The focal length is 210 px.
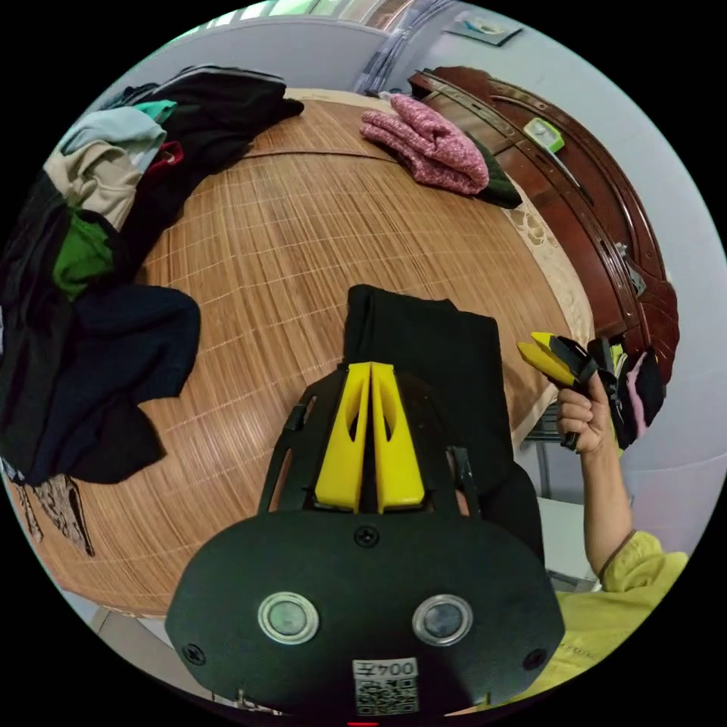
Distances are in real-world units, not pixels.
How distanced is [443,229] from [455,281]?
188 mm

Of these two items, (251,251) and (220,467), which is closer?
(220,467)

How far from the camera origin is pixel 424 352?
1.195 feet

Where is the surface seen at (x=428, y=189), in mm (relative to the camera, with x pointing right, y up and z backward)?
(209, 601, -542)

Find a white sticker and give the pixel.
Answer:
(385, 685)

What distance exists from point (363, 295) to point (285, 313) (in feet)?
0.428

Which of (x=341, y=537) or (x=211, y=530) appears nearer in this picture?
(x=341, y=537)

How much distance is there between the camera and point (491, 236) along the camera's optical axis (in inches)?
24.26

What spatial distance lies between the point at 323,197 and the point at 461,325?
16.41 inches

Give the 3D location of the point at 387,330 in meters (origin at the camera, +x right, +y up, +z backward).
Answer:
(0.036, 0.067, -0.347)

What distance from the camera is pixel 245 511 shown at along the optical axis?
23.7cm

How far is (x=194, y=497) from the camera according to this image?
0.214 metres

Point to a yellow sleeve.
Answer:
(640, 572)

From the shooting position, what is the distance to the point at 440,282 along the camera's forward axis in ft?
1.457

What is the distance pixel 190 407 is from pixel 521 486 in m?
0.692

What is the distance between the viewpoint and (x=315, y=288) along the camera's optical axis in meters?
0.339

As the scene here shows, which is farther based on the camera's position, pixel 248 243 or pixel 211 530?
pixel 248 243

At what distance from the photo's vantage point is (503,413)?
39.4cm

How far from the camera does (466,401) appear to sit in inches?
14.89
